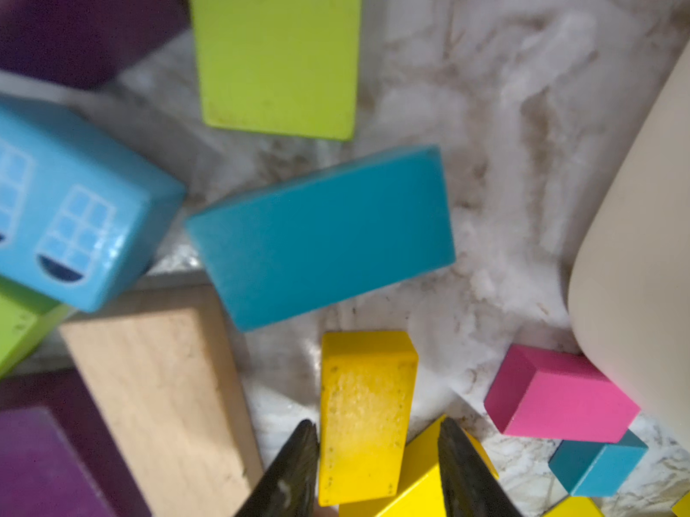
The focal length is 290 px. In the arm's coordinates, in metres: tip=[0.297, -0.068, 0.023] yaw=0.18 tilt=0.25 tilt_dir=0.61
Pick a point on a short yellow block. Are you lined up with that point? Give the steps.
Short yellow block: at (364, 416)
Spot straight below the gripper: (379, 433)
Gap right in the picture ~ -0.006 m
Gap up in the picture ~ 0.012 m
Picture right, in the arm's axes = (cos(yaw), sin(yaw)) = (cos(0.18), sin(0.18)) = (0.984, 0.179)
Picture up, in the arm's axes = (-sin(yaw), cos(yaw)) = (-0.179, 0.984)
Move = gap right * picture right + gap up * picture up = -0.006 * (0.984, 0.179) + 0.012 * (-0.179, 0.984) = (-0.008, 0.011) m
New position = tip + move = (0.297, -0.068) + (-0.008, 0.011) = (0.289, -0.057) m
Length of the move = sqrt((-0.008)**2 + 0.011**2) = 0.014 m
Lined up (within 0.02 m)? 0.014 < 0.02, so yes
